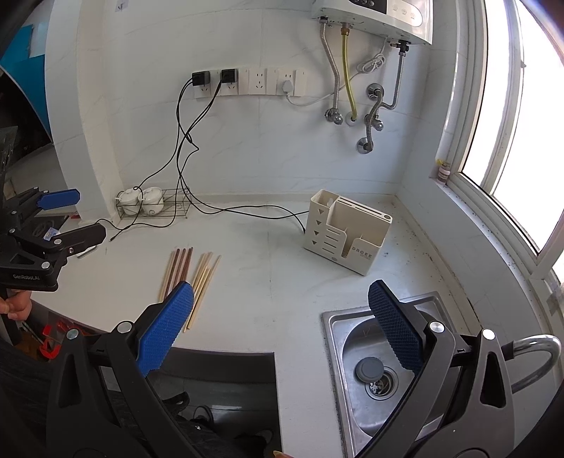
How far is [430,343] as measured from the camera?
62 mm

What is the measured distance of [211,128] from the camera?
658mm

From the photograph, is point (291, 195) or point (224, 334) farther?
point (291, 195)

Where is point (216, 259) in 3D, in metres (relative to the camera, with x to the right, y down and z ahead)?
(-0.191, 0.106, 0.613)

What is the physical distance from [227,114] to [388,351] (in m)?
0.886

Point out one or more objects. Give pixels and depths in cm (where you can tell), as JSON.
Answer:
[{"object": "cream utensil holder", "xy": [347, 236], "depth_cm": 59.0}, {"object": "steel sink", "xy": [328, 324], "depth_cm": 45.8}, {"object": "faucet", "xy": [535, 344]}]

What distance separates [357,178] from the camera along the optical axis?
2.721 feet

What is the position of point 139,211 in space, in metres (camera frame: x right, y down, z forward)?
(-0.558, -0.045, 0.719)

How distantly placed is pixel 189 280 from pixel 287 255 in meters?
0.294

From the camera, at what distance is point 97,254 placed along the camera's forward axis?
0.555 metres

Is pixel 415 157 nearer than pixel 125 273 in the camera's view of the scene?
No

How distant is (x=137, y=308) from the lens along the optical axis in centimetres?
44.6

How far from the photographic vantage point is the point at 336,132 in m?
0.702

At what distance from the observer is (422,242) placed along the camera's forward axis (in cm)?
70.0

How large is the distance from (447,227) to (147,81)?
112.9cm

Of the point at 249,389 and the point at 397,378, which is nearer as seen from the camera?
the point at 397,378

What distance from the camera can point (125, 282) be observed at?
19.63 inches

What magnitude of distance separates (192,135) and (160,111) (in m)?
0.151
